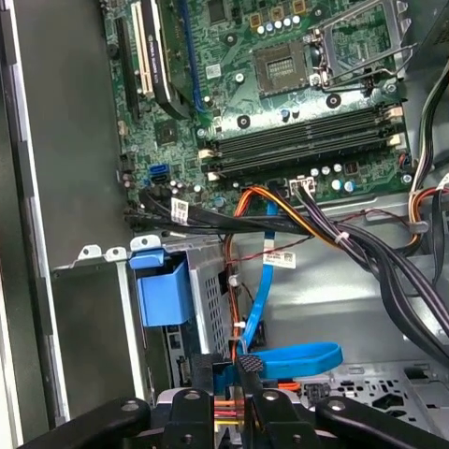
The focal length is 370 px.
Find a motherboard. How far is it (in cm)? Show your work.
Location: (274, 94)
Edge pixels: (117, 109), (400, 93)
Apparent span = sqrt((400 - 117)^2 + (109 - 93)^2) = 283 px
Real span ≈ 24.7 cm
Distance from the camera = focal length * real span / apparent span = 370 * 24.7 / 283 = 32.3 cm
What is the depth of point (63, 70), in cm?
26.7
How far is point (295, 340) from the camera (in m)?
0.330
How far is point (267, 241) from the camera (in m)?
0.274
